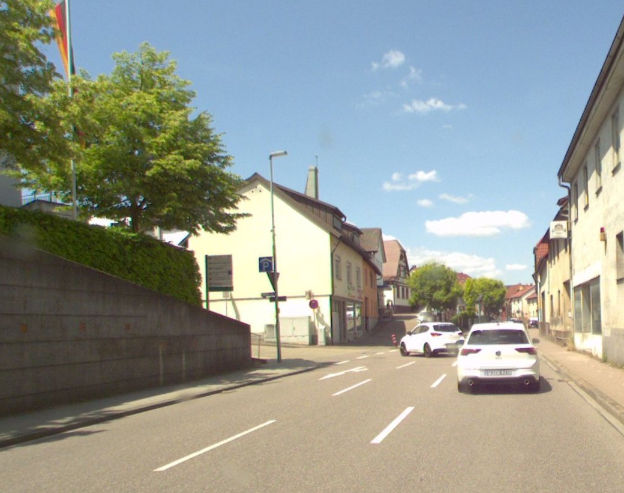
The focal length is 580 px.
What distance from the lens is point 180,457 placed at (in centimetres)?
706

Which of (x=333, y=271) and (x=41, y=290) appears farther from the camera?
(x=333, y=271)

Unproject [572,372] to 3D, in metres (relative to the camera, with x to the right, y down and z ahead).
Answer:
(6.49, 3.08, 13.46)

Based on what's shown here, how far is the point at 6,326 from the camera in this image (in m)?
12.7

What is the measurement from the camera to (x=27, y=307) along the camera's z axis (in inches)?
519

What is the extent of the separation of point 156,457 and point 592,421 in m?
5.54

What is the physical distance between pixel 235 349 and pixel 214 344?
4.51ft

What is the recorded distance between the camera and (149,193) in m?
21.1

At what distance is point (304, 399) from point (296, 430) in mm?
3629

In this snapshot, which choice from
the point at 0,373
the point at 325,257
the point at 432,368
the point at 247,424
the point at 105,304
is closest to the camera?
the point at 247,424

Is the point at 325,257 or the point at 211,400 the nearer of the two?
the point at 211,400

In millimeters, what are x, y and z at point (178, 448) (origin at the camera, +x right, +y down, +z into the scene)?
(-1557, 2489, 7802)

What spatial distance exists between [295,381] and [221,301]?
23561 millimetres

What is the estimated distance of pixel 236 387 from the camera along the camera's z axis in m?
16.2

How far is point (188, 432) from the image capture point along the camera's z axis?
8952 millimetres

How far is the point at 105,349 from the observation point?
49.2 ft

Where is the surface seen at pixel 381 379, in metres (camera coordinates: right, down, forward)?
(1.76, 3.35, 14.93)

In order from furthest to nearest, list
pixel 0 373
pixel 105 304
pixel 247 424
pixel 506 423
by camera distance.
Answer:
1. pixel 105 304
2. pixel 0 373
3. pixel 247 424
4. pixel 506 423

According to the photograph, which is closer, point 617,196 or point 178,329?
point 617,196

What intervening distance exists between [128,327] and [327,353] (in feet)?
51.7

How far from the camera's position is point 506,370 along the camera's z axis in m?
10.8

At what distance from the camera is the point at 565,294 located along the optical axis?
25.4 m

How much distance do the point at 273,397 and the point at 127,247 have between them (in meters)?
8.64
